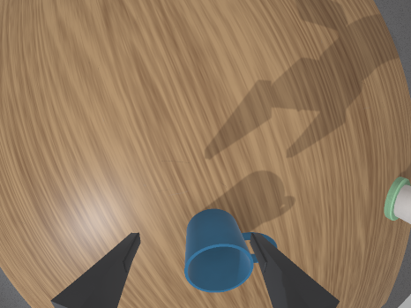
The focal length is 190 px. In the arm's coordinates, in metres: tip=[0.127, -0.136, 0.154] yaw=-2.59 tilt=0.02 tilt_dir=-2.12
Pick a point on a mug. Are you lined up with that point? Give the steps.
Mug: at (217, 261)
Where the gripper would land: (194, 200)
Gap right in the image ≈ 0.028 m
Gap up in the image ≈ -0.075 m
Image right, in the arm's axes = (cos(yaw), sin(yaw)) = (cos(-2.59), sin(-2.59)) = (-0.852, -0.524)
Image up, in the arm's axes = (-sin(yaw), cos(yaw)) = (0.524, -0.852)
Move = gap right * image right + gap up * image up = 0.028 * (-0.852, -0.524) + (-0.075) * (0.524, -0.852) = (-0.063, 0.049) m
Target = tip + move = (0.127, -0.136) + (-0.063, 0.049) = (0.064, -0.087) m
Distance to move = sqrt((-0.063)^2 + 0.049^2) = 0.080 m
Lined up (within 0.02 m)? 0.080 >= 0.02, so no
